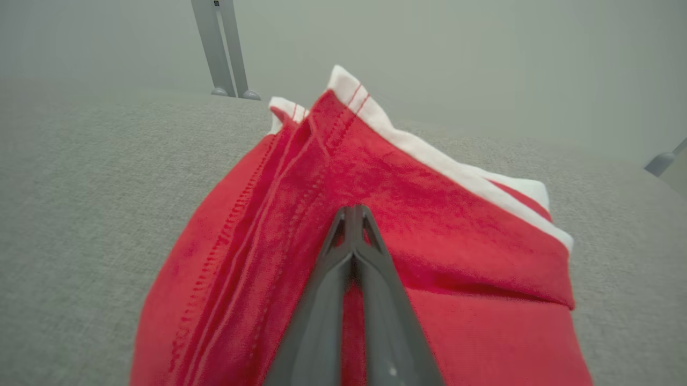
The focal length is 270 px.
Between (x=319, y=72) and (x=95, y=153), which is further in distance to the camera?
(x=319, y=72)

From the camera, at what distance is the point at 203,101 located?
0.921ft

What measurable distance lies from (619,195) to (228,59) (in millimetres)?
647

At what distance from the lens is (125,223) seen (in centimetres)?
15.0

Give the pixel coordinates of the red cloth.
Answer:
(429, 231)

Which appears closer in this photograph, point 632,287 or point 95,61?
point 632,287

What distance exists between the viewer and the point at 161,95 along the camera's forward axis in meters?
0.28

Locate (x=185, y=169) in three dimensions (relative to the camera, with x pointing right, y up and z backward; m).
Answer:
(-0.111, 0.016, -0.187)

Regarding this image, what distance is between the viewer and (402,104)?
564 mm

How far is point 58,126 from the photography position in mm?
219

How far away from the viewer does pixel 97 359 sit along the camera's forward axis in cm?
10.3

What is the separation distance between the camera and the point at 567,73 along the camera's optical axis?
1.571ft

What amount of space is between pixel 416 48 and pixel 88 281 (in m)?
0.54

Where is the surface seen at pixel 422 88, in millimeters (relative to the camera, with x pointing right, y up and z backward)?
(163, 210, -537)

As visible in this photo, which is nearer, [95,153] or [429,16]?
[95,153]

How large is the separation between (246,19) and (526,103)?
57.3 centimetres

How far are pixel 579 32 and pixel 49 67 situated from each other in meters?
1.13

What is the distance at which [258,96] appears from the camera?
0.60 m
